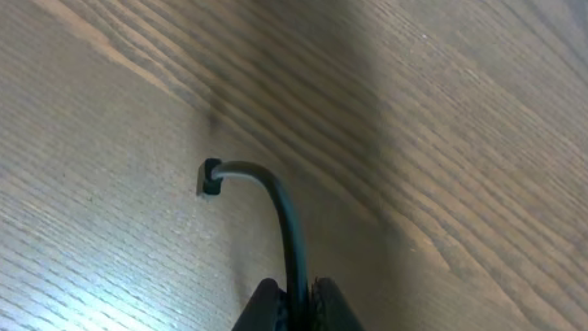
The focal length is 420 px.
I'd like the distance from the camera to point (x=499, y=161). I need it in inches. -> 12.2 in
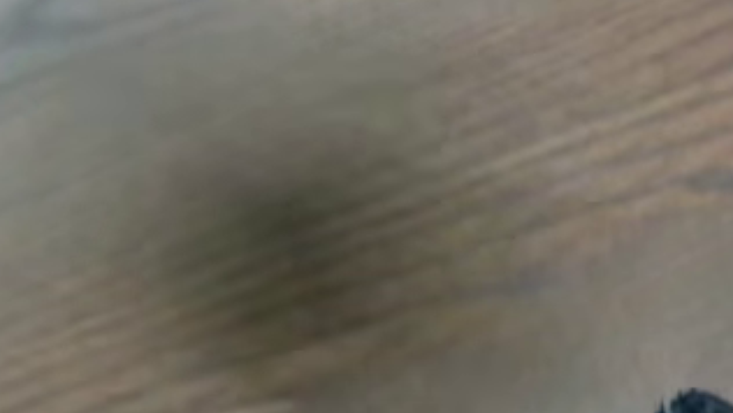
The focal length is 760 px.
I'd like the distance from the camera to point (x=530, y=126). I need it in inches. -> 12.3 in
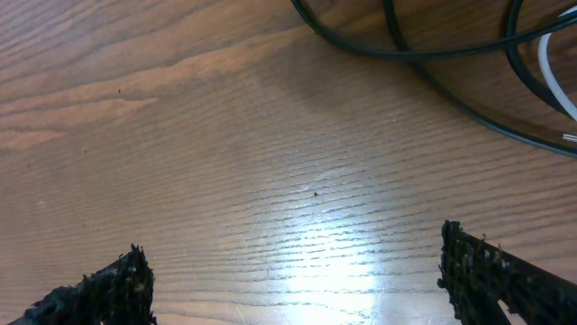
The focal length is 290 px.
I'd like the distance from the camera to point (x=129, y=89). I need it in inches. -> 8.8 in
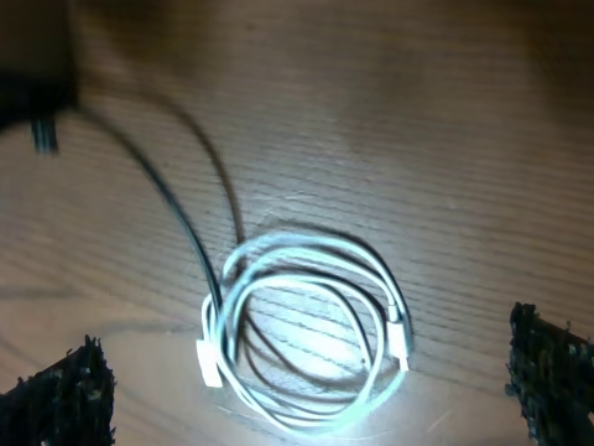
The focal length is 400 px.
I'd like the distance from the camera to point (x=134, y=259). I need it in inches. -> 9.0 in
